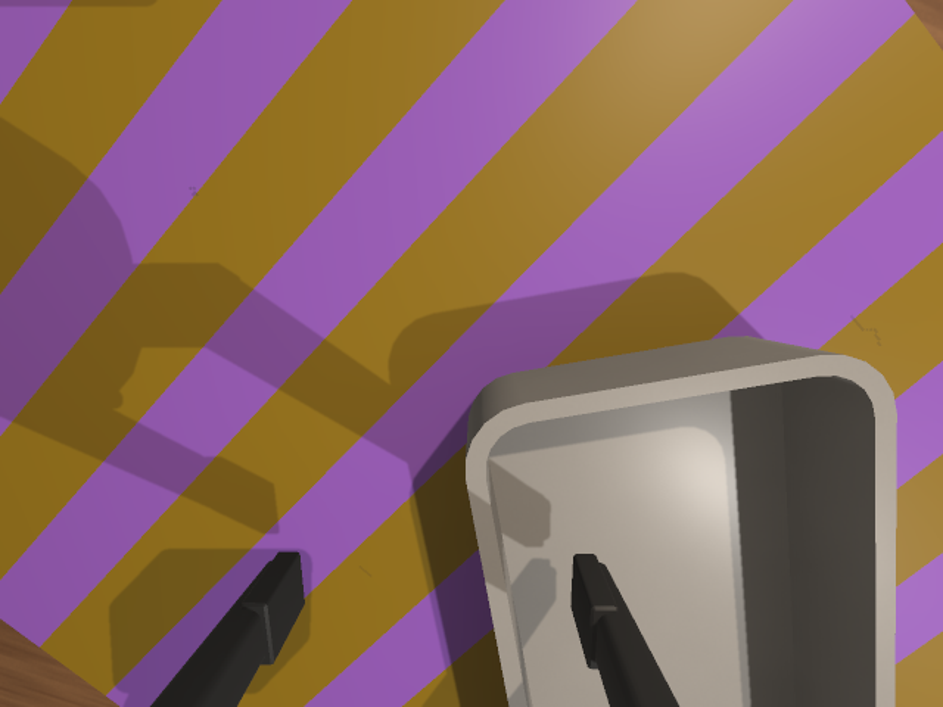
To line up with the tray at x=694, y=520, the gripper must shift right.
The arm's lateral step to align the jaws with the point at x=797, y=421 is 9 centimetres to the right.
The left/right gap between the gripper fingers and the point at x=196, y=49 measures 6 centimetres to the left.
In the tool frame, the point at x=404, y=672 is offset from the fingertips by 1 centimetre to the left, 5 centimetres down and 2 centimetres forward.
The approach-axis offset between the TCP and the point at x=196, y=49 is 2 centimetres.
